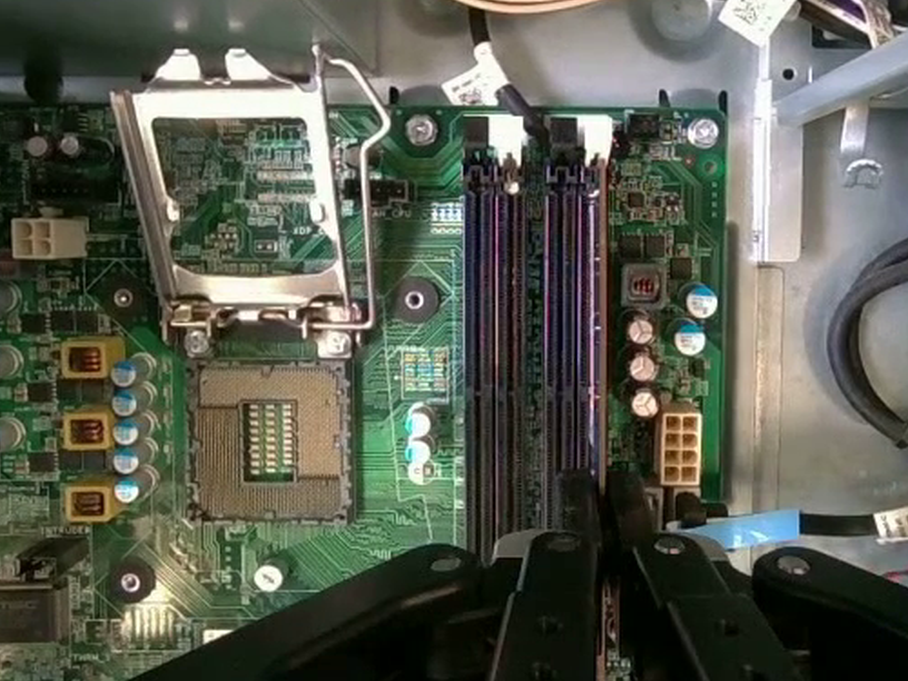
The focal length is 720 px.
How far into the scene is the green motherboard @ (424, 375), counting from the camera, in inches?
approx. 7.3 inches
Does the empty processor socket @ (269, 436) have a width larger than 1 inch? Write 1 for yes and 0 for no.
1
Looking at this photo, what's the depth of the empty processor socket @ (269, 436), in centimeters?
approx. 18.5 centimeters
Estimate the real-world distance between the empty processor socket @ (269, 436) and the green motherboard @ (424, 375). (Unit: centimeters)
approx. 4.3 centimeters
